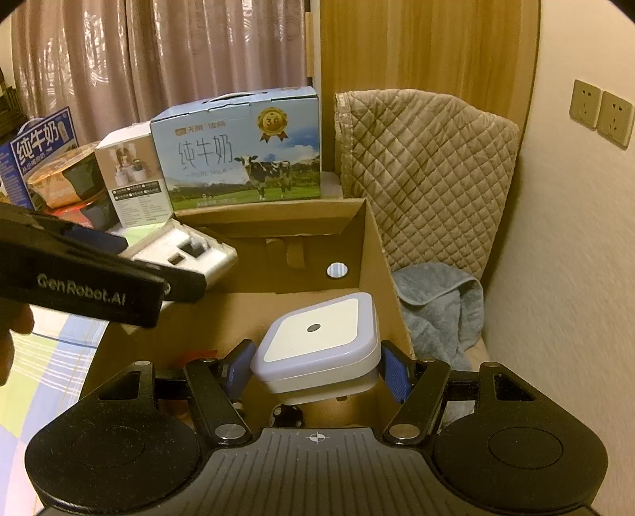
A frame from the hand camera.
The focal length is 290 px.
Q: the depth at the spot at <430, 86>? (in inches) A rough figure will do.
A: 19
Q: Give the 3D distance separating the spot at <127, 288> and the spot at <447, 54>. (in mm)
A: 660
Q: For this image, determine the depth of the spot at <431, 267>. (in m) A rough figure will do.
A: 0.67
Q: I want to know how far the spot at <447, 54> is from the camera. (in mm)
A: 438
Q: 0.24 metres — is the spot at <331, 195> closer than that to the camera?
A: No.
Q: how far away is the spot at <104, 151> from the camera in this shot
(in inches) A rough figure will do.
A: 15
